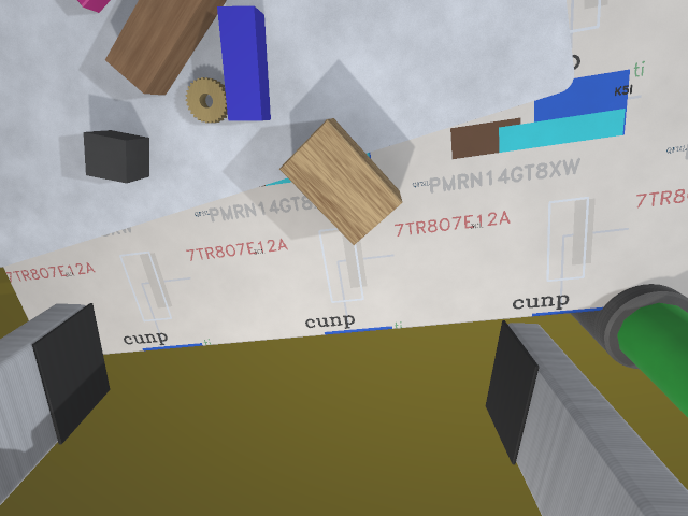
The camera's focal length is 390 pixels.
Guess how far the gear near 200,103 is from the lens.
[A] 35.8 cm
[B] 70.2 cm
[A]
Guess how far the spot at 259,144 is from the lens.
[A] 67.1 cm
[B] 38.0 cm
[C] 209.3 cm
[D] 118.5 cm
[B]
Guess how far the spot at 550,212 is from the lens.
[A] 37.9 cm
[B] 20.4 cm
[A]
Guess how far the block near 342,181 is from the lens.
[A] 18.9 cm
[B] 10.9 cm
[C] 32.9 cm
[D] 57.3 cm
[C]
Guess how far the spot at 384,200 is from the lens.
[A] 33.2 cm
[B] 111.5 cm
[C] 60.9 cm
[A]
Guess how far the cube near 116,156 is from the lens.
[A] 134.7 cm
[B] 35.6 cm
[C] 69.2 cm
[B]
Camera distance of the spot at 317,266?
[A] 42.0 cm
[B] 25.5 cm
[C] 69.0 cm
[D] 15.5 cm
[A]
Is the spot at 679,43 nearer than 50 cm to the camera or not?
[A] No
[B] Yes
[B]
